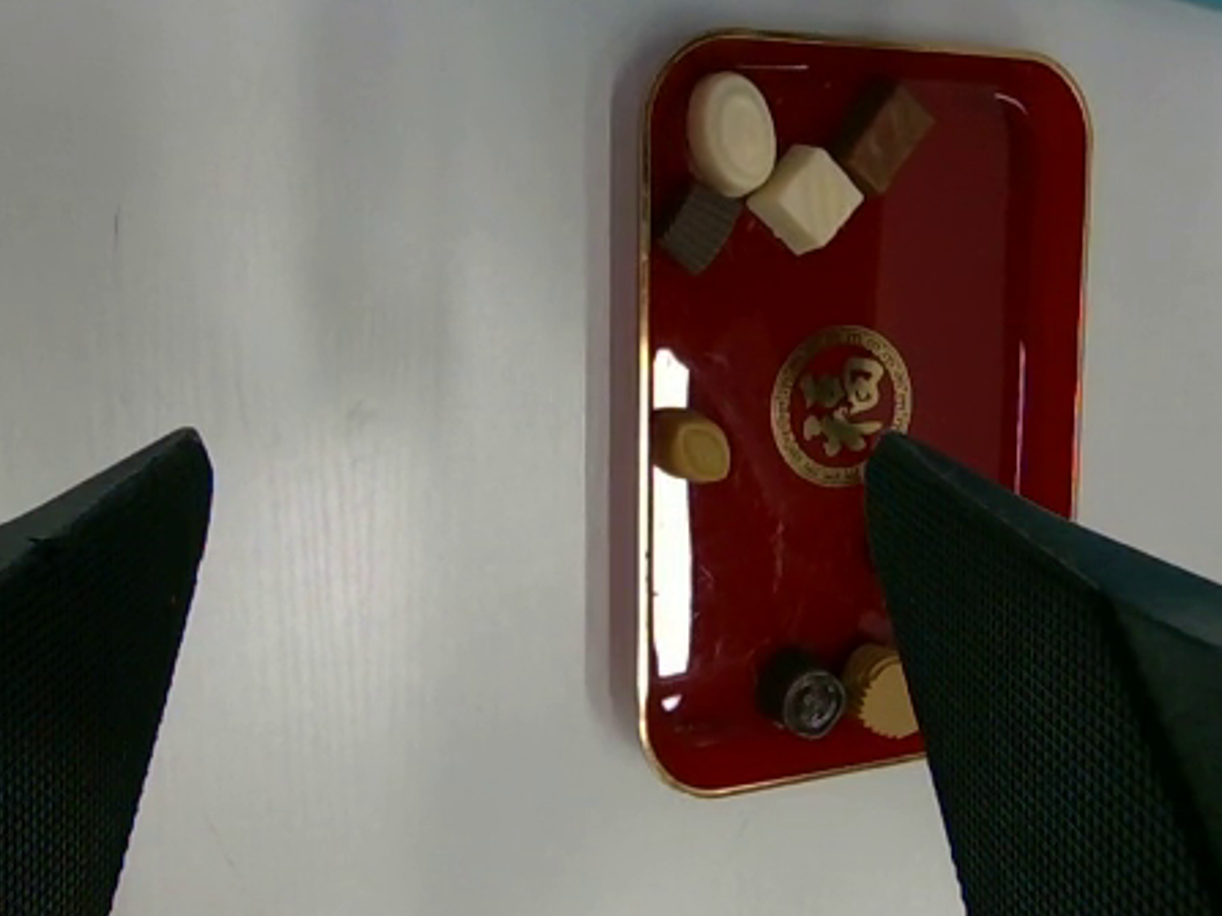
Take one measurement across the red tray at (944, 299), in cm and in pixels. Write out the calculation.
True span ≈ 23.7 cm
Edges: (857, 765), (865, 44)
Span in pixels = sqrt((865 - 857)^2 + (765 - 44)^2) = 721 px
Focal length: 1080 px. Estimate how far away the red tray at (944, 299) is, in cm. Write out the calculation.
Distance = focal length * true span / span in pixels = 1080 * 23.7 / 721 = 35.5 cm
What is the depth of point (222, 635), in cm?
30.5
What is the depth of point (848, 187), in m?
0.340
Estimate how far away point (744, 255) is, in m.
0.347
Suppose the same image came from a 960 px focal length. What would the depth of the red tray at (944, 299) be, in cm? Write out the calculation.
Distance = focal length * true span / span in pixels = 960 * 23.7 / 721 = 31.6 cm
